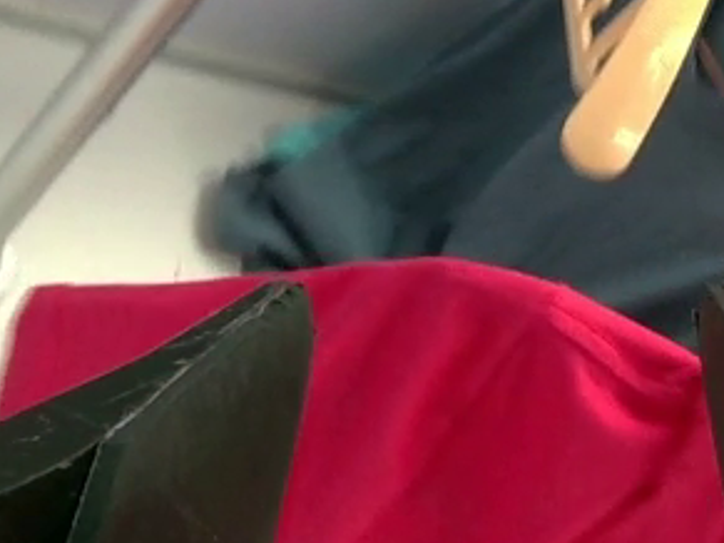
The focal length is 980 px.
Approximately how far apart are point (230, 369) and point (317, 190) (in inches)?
22.50

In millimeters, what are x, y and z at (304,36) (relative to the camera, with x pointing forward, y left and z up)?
(838, 48, 201)

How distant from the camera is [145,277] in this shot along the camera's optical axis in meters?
0.62

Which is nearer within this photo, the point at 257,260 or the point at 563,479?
the point at 563,479

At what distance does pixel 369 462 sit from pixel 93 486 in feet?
0.80

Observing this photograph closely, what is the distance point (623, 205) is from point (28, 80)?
38.9 cm

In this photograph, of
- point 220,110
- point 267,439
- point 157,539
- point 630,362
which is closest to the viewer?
point 157,539

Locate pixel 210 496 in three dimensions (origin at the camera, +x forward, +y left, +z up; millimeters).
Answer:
(112, 16, -24)

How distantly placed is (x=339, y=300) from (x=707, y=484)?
0.433ft

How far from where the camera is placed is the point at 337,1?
2.678ft

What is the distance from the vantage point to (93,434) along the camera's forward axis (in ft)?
0.30

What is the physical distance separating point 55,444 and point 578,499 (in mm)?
235

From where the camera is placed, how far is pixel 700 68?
2.013 feet

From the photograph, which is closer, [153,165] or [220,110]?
[153,165]

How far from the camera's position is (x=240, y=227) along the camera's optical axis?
66.5 centimetres

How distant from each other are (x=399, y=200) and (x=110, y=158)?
21.7 centimetres

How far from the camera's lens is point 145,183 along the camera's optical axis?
0.67 meters

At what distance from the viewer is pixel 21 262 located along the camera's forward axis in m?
0.57

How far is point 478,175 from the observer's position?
745 millimetres

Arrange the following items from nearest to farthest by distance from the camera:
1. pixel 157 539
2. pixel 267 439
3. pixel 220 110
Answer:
1. pixel 157 539
2. pixel 267 439
3. pixel 220 110

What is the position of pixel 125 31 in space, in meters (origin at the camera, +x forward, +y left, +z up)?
(0.422, 0.097, 0.101)

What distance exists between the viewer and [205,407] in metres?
0.11

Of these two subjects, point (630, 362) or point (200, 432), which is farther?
point (630, 362)
